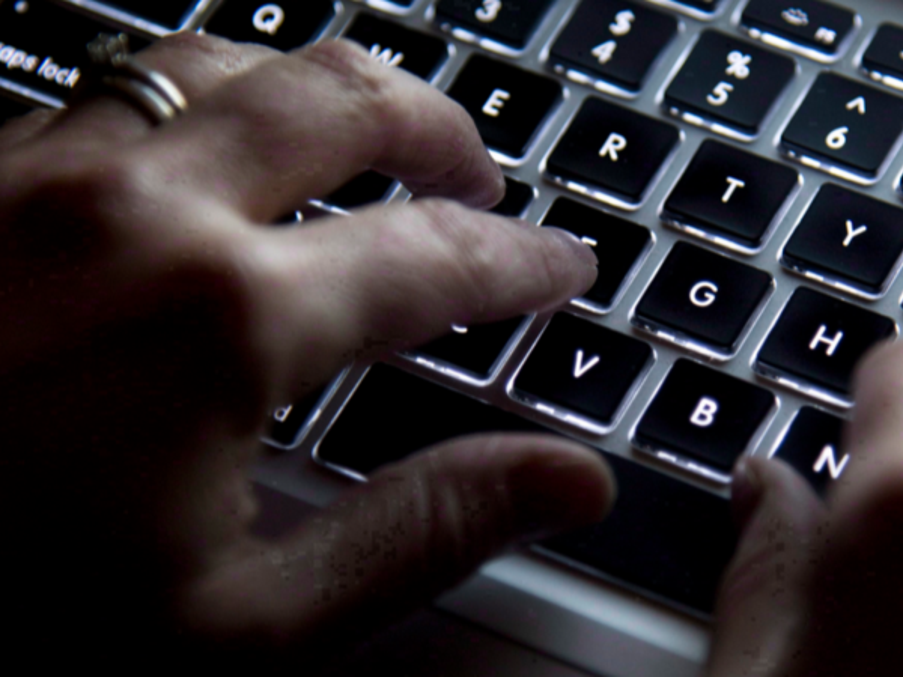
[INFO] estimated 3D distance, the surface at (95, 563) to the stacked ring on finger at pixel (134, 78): 6.6 cm
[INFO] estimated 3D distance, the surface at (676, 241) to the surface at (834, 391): 3.1 cm
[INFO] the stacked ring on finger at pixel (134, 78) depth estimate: 23.4 cm
